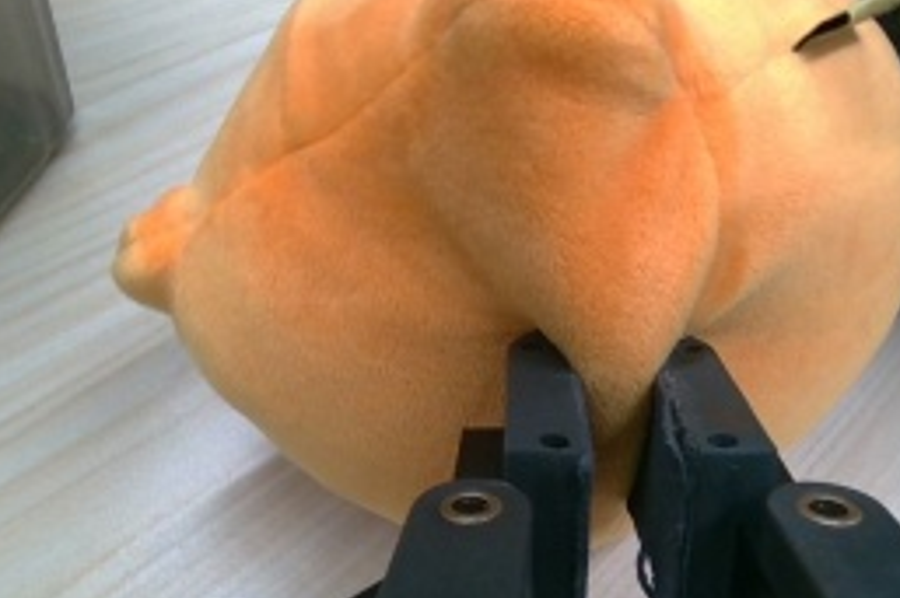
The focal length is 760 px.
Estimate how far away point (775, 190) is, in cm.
9.4
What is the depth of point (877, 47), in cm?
10.1
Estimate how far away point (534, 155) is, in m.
0.084
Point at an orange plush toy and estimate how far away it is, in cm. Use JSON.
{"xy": [534, 197], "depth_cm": 8.6}
